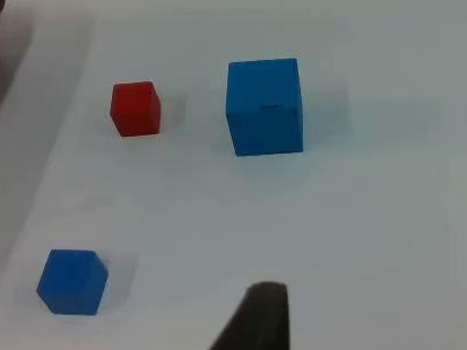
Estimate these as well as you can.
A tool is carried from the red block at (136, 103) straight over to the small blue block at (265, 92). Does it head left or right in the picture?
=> right
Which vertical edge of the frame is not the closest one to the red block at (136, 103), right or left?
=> right
